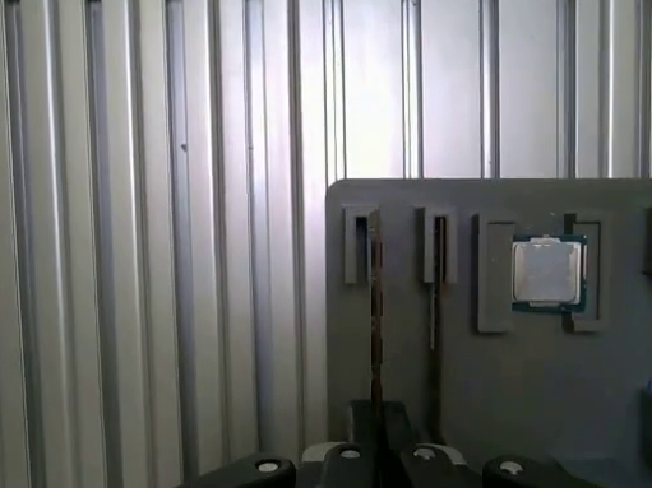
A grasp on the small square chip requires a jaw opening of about 1.3 in.
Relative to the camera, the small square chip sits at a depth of 9.5 in.
